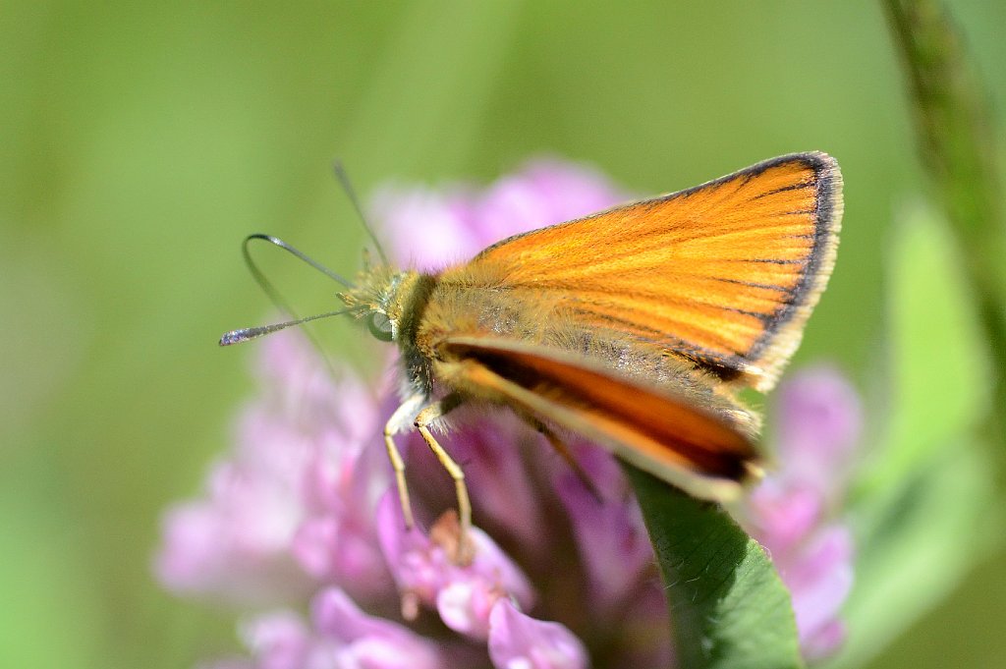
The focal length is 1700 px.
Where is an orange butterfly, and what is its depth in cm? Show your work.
Pixel: (623, 324)
Endpoints: (236, 339), (829, 268)
Size in pixels = √((829 − 236)² + (339 − 268)²) = 597 px
Physical size ≈ 2.0 cm
Distance = focal length × physical size ÷ size in pixels = 1700 × 2.0 ÷ 597 = 5.7 cm
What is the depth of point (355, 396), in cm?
6.7
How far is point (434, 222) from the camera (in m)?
0.070
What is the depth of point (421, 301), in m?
0.059
